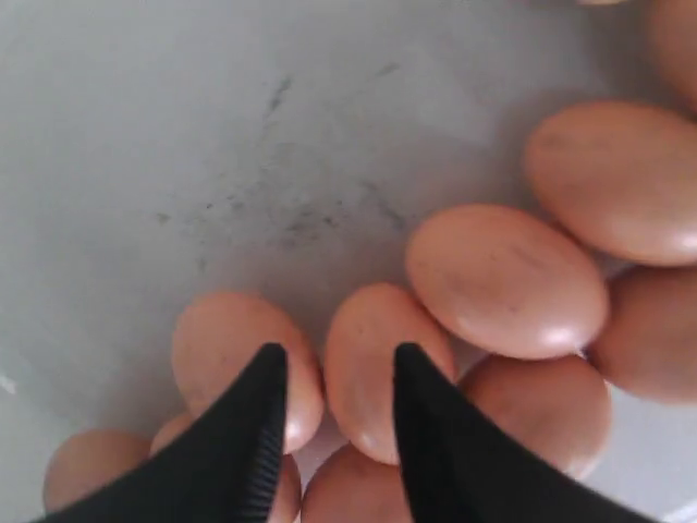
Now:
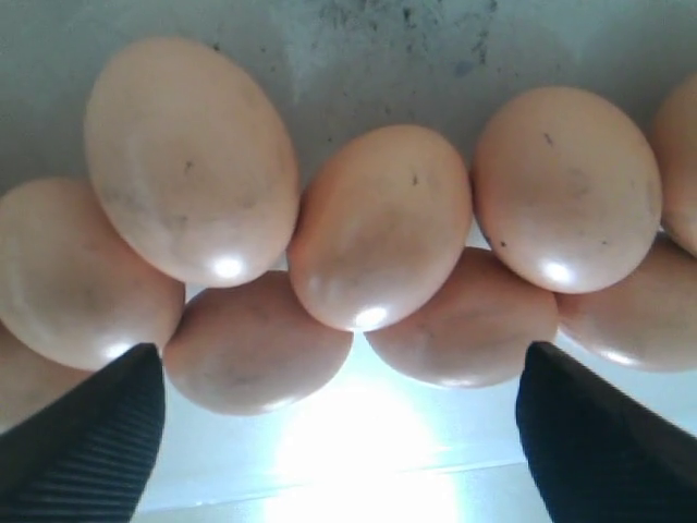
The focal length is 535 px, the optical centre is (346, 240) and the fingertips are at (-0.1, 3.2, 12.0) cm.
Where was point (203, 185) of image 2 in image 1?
[232, 368]
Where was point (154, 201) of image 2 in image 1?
[212, 390]
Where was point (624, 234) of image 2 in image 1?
[527, 296]
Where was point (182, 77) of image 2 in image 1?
[210, 315]
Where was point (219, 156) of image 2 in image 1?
[238, 350]
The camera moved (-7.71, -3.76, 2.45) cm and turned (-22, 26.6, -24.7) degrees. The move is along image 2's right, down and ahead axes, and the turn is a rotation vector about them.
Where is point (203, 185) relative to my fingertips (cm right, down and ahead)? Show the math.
Match in image 1: (232, 368)
Lens distortion: small
Corrected for the turn = (232, 368) rotated by (22, -26.6, 24.7) degrees = (-86, 28)
Disparity in x = -86 − 203 = -289 px
Pixels from centre = -86 − 346 = -432 px
Depth = (focal length × move right − pixels from centre × move ahead) / disparity = (535 × (-7.71) − (-432) × 2.45) / (-289) = (-4124.85 − (-1058.4)) / (-289) = -3066.45 / (-289) = 10.6 cm
Right of the camera = (x − centre x) × depth / focal length = (203 − 346) × 10.6 / 535 = -2.8 cm
Down from the camera = (y − centre y) × depth / focal length = (185 − 240) × 10.6 / 535 = -1.1 cm
Offset = (right, down, depth) − fingertips = (-2.8, -1.1, 10.6) − (-0.1, 3.2, 12.0) = (-2.7, -4.3, -1.4) cm
Between the fingers? no
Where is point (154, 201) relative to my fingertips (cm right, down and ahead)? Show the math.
Match in image 1: (212, 390)
Lens distortion: small
Corrected for the turn = (212, 390) rotated by (22, -26.6, 24.7) degrees = (-125, 41)
Disparity in x = -125 − 154 = -279 px
Pixels from centre = -125 − 346 = -471 px
Depth = (focal length × move right − pixels from centre × move ahead) / disparity = (535 × (-7.71) − (-471) × 2.45) / (-279) = (-4124.85 − (-1153.95)) / (-279) = -2970.9 / (-279) = 10.6 cm
Right of the camera = (x − centre x) × depth / focal length = (154 − 346) × 10.6 / 535 = -3.8 cm
Down from the camera = (y − centre y) × depth / focal length = (201 − 240) × 10.6 / 535 = -0.8 cm
Offset = (right, down, depth) − fingertips = (-3.8, -0.8, 10.6) − (-0.1, 3.2, 12.0) = (-3.7, -4.0, -1.4) cm
Between the fingers? no
